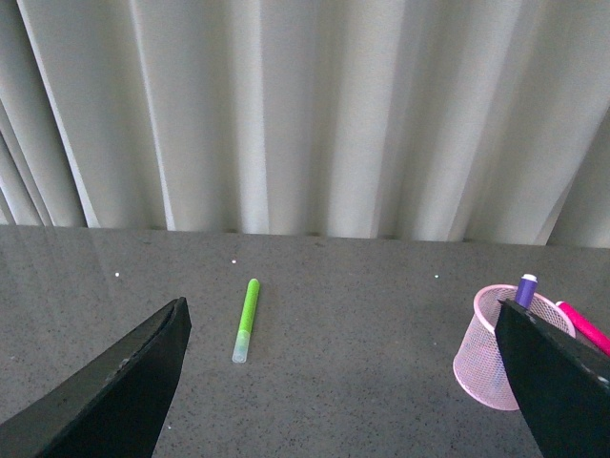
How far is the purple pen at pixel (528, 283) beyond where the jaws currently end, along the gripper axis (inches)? 9.1 inches
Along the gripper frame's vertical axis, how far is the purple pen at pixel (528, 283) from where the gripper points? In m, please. Down 0.167 meters
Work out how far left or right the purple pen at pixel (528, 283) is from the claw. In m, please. Right 0.220 meters
